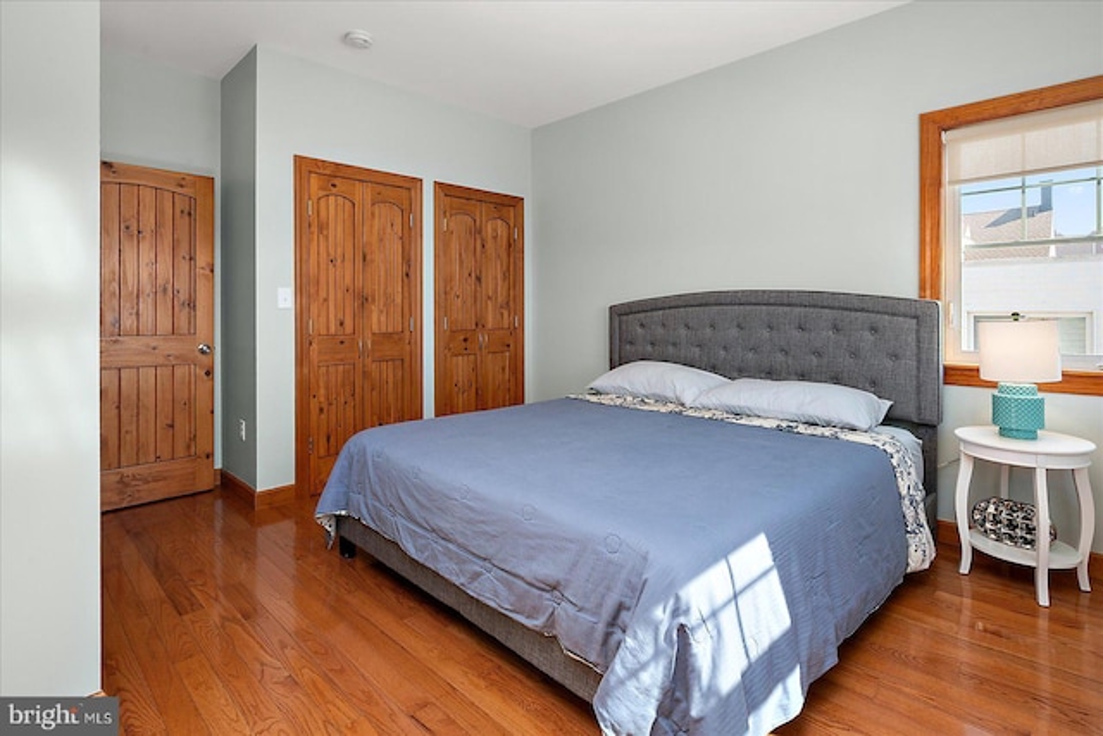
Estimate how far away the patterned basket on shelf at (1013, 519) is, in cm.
247.7
